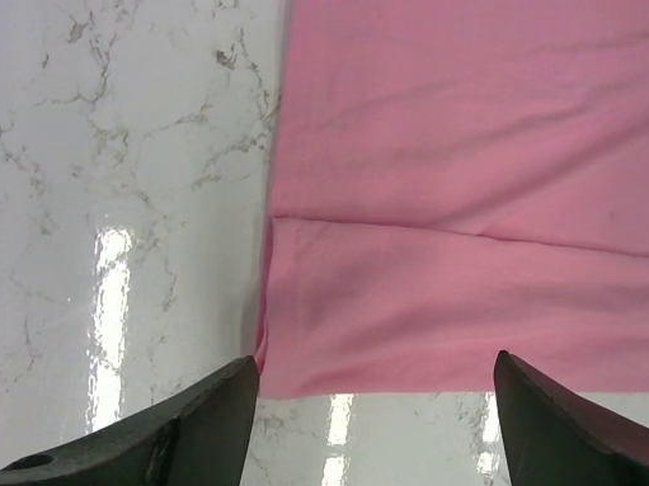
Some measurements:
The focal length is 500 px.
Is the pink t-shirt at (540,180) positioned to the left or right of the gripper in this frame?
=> Horizontally, the pink t-shirt at (540,180) is offset from the gripper to the right.
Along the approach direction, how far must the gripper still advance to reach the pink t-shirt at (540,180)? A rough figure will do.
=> Along the tool axis, the pink t-shirt at (540,180) sits beyond the tool tip by 8 inches.
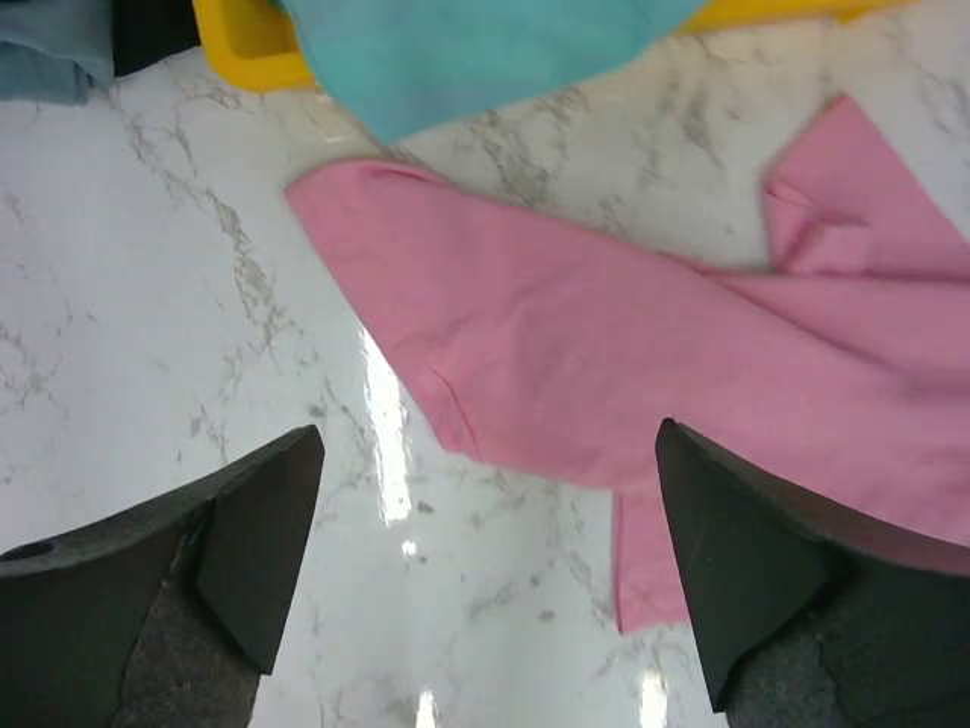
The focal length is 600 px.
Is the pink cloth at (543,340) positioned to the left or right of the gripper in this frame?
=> Horizontally, the pink cloth at (543,340) is offset from the gripper to the right.
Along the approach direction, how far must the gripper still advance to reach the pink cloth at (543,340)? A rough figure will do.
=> Along the tool axis, the pink cloth at (543,340) sits beyond the tool tip by 6 inches.
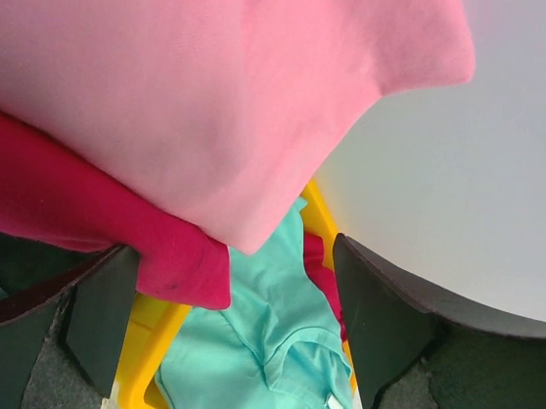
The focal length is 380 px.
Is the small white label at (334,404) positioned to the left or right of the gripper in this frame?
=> Horizontally, the small white label at (334,404) is offset from the gripper to the right.
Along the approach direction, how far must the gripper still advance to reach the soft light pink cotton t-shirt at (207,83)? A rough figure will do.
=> Along the tool axis, the soft light pink cotton t-shirt at (207,83) sits beyond the tool tip by 2 inches.
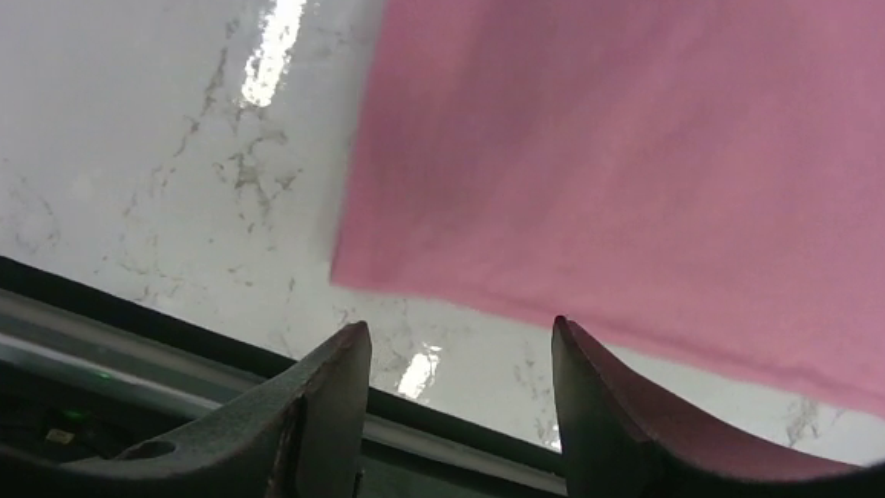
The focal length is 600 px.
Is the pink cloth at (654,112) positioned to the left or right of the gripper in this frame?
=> Horizontally, the pink cloth at (654,112) is offset from the gripper to the right.
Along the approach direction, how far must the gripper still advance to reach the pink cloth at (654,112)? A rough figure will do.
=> Along the tool axis, the pink cloth at (654,112) sits beyond the tool tip by 2 inches.
